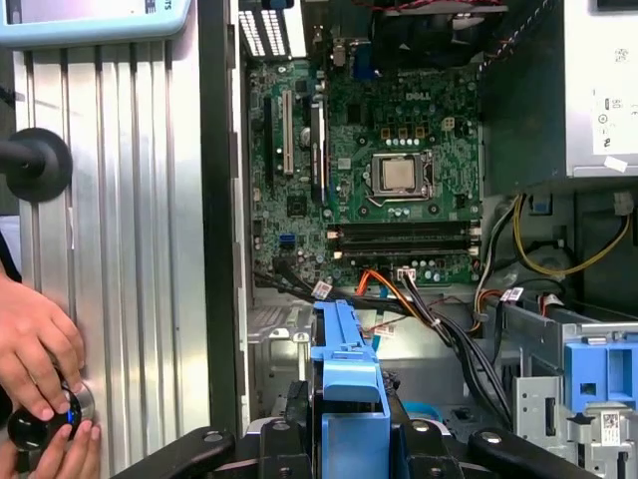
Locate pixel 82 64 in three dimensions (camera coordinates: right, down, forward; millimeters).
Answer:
(-267, -205, 443)

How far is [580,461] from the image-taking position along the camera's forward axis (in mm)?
282

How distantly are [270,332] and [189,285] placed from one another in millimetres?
185

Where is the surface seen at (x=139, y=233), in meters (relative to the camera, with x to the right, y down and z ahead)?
(-0.203, -0.014, 0.447)

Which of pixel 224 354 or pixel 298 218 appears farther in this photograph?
pixel 298 218

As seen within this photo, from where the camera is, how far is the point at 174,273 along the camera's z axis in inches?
17.60

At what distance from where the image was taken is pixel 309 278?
1.386ft

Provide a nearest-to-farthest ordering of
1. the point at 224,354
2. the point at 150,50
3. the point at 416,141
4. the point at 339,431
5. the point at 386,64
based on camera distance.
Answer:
the point at 339,431 → the point at 224,354 → the point at 386,64 → the point at 416,141 → the point at 150,50

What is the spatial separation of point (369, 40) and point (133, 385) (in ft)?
1.486

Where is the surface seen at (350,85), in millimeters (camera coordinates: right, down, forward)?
(35, -170, 421)

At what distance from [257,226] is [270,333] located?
0.499 ft

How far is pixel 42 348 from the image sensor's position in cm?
40.8

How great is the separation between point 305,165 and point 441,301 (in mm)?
208

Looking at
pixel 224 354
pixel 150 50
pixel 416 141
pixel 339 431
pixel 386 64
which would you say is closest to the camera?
pixel 339 431

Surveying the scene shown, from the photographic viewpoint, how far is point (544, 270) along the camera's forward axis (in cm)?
38.1

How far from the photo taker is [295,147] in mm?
419

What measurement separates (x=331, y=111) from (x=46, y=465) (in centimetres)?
47.7

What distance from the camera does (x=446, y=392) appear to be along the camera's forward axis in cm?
44.4

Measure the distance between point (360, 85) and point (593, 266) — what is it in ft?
0.992

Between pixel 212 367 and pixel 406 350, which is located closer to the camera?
pixel 212 367

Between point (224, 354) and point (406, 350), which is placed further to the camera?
point (406, 350)

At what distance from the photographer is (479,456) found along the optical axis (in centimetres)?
10.5

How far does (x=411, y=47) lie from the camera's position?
0.331 m
